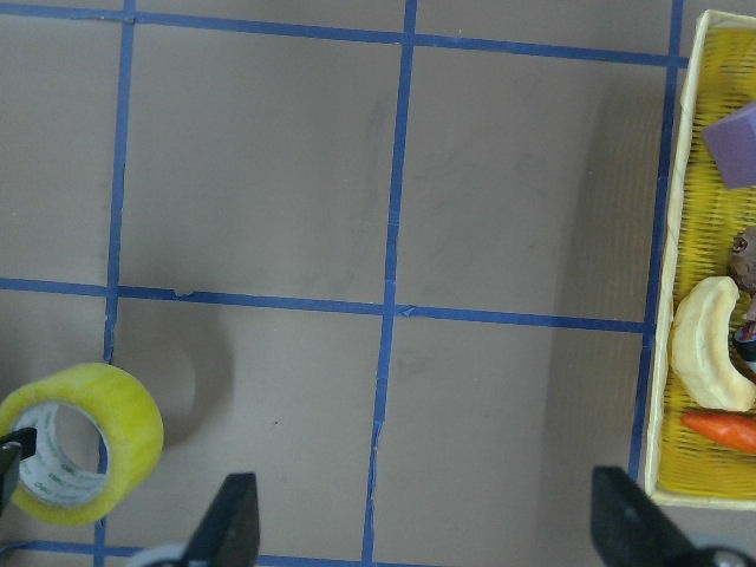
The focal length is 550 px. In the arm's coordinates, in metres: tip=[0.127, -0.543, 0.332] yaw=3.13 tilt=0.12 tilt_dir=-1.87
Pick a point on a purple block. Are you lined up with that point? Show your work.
Purple block: pixel (730, 136)
Going straight down, the gripper lands at: (385, 353)
Error right in the picture ≈ 0.282 m
Error up in the picture ≈ 0.174 m
Picture right, in the arm's axes = (cos(yaw), sin(yaw)) = (cos(3.13), sin(3.13)) = (-1.000, 0.012)
Picture up, in the arm's axes = (-sin(yaw), cos(yaw)) = (-0.012, -1.000)
Move = error right * picture right + error up * picture up = 0.282 * (-1.000, 0.012) + 0.174 * (-0.012, -1.000) = (-0.284, -0.171) m
New position = tip + move = (0.127, -0.543) + (-0.284, -0.171) = (-0.157, -0.714) m
Distance to move = sqrt((-0.284)^2 + (-0.171)^2) = 0.332 m
Lined up (within 0.02 m)? 0.332 >= 0.02, so no
